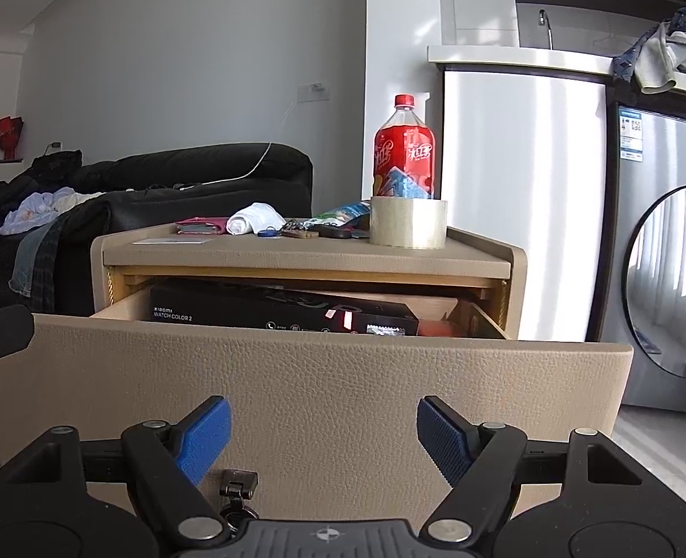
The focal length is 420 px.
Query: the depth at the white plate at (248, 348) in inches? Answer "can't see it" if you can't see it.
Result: can't see it
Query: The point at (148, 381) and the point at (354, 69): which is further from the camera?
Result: the point at (354, 69)
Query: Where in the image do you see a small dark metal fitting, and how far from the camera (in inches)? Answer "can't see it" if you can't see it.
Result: (238, 486), 7 inches
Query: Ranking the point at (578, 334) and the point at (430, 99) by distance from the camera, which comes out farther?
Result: the point at (430, 99)
